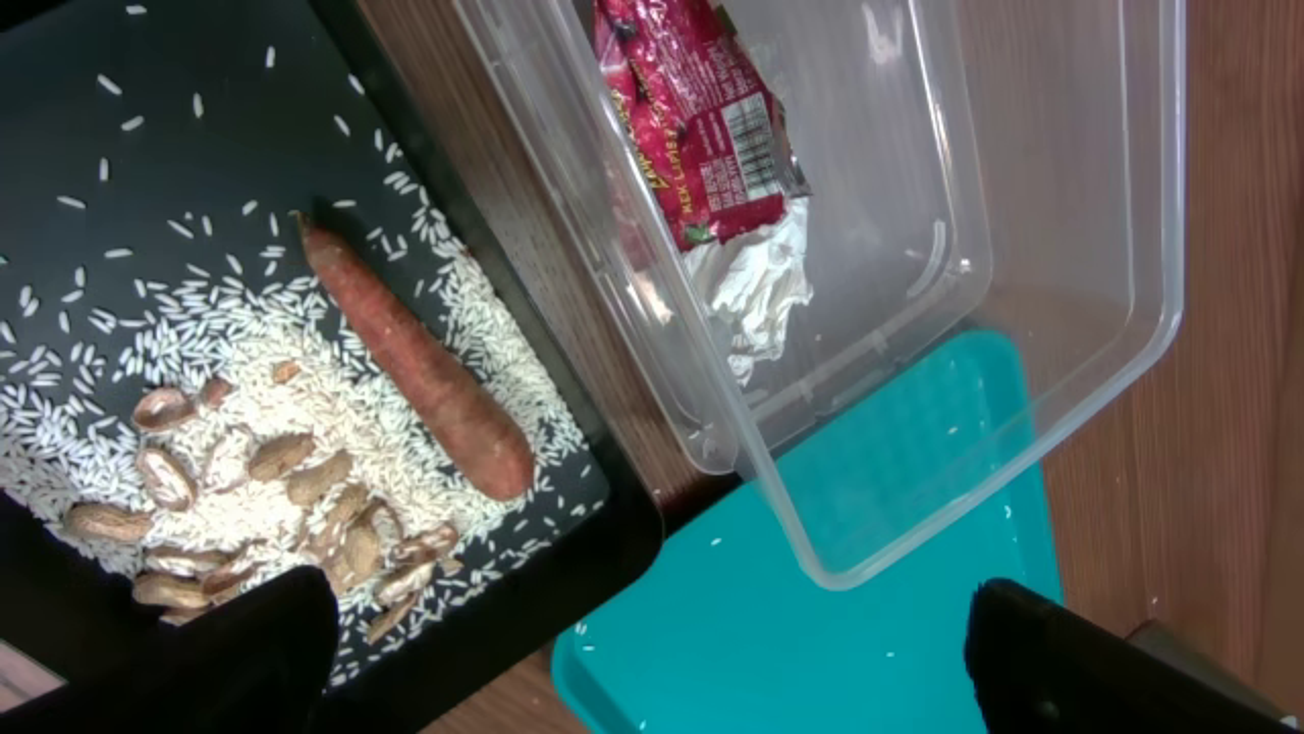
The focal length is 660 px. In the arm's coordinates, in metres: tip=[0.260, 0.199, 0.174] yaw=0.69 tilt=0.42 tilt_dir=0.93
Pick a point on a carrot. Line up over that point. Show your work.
Carrot: at (469, 421)
Going straight down, the gripper lands at: (463, 301)
Gap right in the picture ≈ -0.005 m
Gap up in the picture ≈ -0.039 m
Picture right, in the arm's axes = (cos(yaw), sin(yaw)) = (cos(0.69), sin(0.69)) = (0.771, 0.637)
Picture up, in the arm's axes = (-sin(yaw), cos(yaw)) = (-0.637, 0.771)
Move = gap right × picture right + gap up × picture up = -0.005 × (0.771, 0.637) + (-0.039) × (-0.637, 0.771) = (0.021, -0.033) m
New position = tip + move = (0.260, 0.199) + (0.021, -0.033) = (0.281, 0.166) m
Length of the move = √(0.021² + (-0.033)²) = 0.039 m
Lined up to begin with (within 0.02 m)? 0.039 ≥ 0.02, so no
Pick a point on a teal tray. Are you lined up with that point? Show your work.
Teal tray: at (726, 649)
Going straight down, the gripper lands at: (463, 301)
Gap right in the picture ≈ 0.126 m
Gap up in the picture ≈ -0.215 m
Picture right, in the arm's axes = (cos(yaw), sin(yaw)) = (cos(0.69), sin(0.69)) = (0.771, 0.637)
Picture up, in the arm's axes = (-sin(yaw), cos(yaw)) = (-0.637, 0.771)
Move = gap right × picture right + gap up × picture up = 0.126 × (0.771, 0.637) + (-0.215) × (-0.637, 0.771) = (0.234, -0.086) m
New position = tip + move = (0.260, 0.199) + (0.234, -0.086) = (0.494, 0.113) m
Length of the move = √(0.234² + (-0.086)²) = 0.249 m
Lined up (within 0.02 m)? 0.249 ≥ 0.02, so no
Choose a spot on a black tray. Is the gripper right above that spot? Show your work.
Black tray: at (74, 622)
Going straight down, the gripper lands at: (463, 301)
Gap right in the picture ≈ -0.142 m
Gap up in the picture ≈ -0.098 m
Picture right, in the arm's axes = (cos(yaw), sin(yaw)) = (cos(0.69), sin(0.69)) = (0.771, 0.637)
Picture up, in the arm's axes = (-sin(yaw), cos(yaw)) = (-0.637, 0.771)
Move = gap right × picture right + gap up × picture up = -0.142 × (0.771, 0.637) + (-0.098) × (-0.637, 0.771) = (-0.047, -0.166) m
New position = tip + move = (0.260, 0.199) + (-0.047, -0.166) = (0.213, 0.033) m
Length of the move = √((-0.047)² + (-0.166)²) = 0.173 m
Lined up (within 0.02 m)? 0.173 ≥ 0.02, so no
